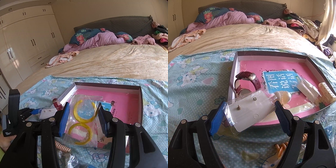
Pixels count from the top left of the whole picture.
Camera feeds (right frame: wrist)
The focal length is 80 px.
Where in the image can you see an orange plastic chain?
(281, 147)

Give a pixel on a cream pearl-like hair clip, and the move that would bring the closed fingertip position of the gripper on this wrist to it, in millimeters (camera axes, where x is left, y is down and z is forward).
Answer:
[283,97], offset (-60, -9, 1)

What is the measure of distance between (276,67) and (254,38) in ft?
1.078

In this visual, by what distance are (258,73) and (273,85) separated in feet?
0.187

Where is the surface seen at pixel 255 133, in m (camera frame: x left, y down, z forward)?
(-0.007, 0.086, 0.120)

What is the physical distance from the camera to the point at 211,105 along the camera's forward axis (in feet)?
0.513

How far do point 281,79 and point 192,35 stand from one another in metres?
0.942

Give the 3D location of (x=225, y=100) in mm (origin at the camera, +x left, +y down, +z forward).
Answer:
(59, 37, 168)

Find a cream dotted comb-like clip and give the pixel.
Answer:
(327, 93)

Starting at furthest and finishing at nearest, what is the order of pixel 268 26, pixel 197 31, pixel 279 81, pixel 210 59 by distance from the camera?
pixel 268 26
pixel 197 31
pixel 210 59
pixel 279 81

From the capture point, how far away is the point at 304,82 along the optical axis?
0.190 meters

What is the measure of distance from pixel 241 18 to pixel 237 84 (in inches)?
51.54

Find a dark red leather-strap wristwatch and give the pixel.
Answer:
(246, 82)

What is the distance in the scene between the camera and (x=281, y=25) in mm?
1006

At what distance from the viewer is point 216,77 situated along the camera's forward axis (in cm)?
20.6

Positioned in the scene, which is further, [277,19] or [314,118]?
[277,19]

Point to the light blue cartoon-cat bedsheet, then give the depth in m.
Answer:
[185,80], 0.192 m

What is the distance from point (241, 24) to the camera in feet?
3.146

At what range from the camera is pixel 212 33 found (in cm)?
60.8

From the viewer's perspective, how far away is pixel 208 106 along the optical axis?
6.09 inches

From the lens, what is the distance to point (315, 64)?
0.763 feet

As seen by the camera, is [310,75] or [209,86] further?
[310,75]

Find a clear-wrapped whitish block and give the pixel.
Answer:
[308,90]
